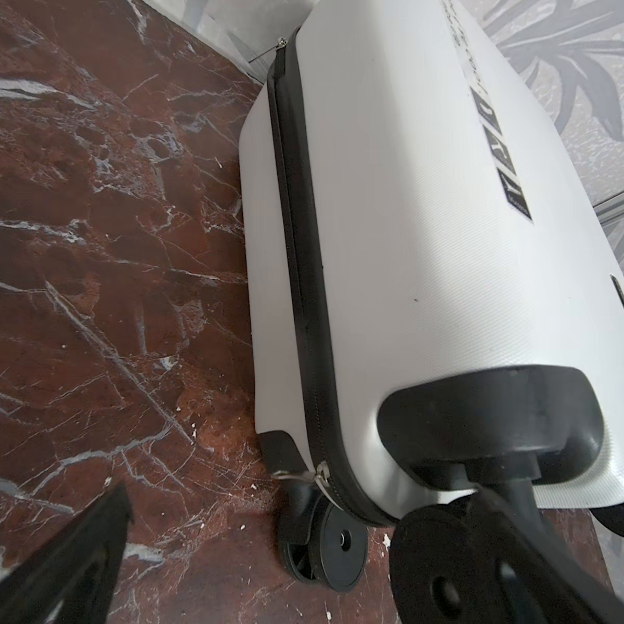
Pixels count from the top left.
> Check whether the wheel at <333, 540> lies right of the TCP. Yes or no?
Yes
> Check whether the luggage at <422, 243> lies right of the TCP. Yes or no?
Yes
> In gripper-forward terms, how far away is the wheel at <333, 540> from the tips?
8.7 cm
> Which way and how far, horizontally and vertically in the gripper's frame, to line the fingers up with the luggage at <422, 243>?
Right by 5.8 cm / up by 4.2 cm
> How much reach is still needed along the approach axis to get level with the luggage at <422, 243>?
9.3 cm
